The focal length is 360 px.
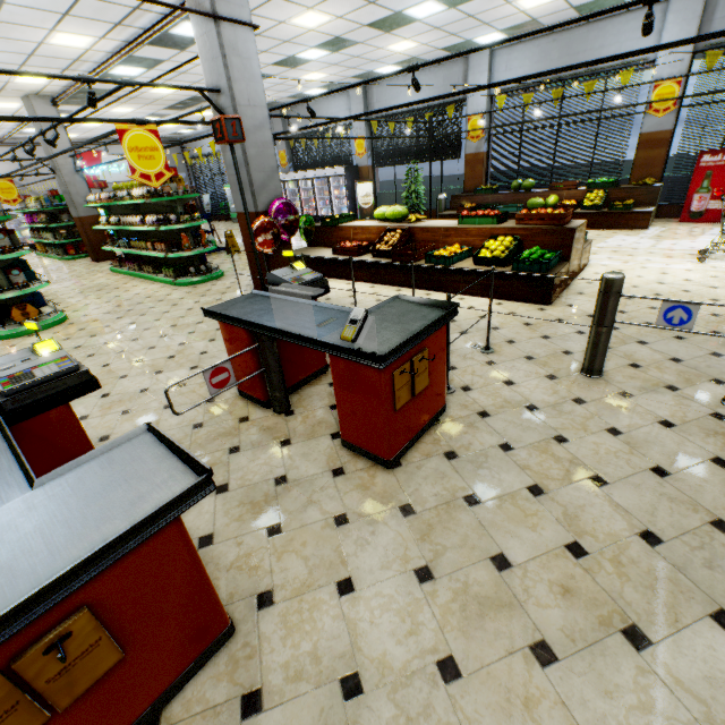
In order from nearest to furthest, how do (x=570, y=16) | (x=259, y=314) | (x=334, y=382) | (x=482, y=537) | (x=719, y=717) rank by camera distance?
(x=719, y=717), (x=482, y=537), (x=334, y=382), (x=259, y=314), (x=570, y=16)

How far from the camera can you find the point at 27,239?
18406mm

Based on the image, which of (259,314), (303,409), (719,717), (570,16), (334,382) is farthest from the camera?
(570,16)

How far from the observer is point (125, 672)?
140 cm

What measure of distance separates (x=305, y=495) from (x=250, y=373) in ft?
4.57

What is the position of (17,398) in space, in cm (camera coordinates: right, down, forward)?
(-201, 21, 211)

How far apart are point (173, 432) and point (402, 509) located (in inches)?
91.6

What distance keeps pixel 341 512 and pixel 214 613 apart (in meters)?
0.95

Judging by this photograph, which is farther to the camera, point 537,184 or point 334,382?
point 537,184

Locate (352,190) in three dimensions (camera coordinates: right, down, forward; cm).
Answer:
(-42, -757, 1599)

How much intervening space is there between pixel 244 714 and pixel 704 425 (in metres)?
3.60

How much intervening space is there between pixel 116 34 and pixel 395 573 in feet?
36.3

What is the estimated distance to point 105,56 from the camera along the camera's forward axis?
28.2 feet

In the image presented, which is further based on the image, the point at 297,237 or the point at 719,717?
the point at 297,237

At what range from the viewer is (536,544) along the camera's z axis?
2.12m

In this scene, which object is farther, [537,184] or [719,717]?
[537,184]

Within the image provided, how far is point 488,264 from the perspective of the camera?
19.1 feet

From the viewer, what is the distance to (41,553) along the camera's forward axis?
1271 mm

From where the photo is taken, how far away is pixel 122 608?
133 centimetres

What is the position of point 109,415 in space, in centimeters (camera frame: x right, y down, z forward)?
(-268, 56, 383)

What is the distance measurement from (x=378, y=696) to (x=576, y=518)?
1500 millimetres

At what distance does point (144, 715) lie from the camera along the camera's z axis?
1.51 meters

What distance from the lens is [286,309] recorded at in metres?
3.29
